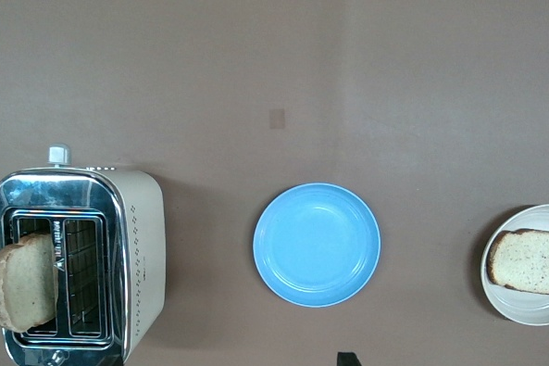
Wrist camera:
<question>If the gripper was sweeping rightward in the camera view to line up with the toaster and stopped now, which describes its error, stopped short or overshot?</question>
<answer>overshot</answer>
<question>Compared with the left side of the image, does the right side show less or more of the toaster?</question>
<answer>less</answer>
